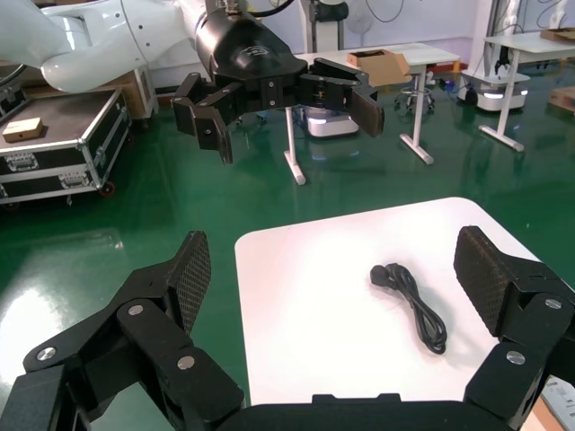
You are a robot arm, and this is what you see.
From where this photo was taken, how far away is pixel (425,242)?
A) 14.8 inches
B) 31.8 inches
B

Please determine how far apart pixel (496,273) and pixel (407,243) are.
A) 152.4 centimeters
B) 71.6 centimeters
B

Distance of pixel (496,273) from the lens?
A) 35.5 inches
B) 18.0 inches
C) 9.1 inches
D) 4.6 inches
D

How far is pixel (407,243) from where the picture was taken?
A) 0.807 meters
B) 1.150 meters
A

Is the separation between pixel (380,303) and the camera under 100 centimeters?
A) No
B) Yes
B

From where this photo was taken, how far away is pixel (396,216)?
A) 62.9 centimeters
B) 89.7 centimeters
B

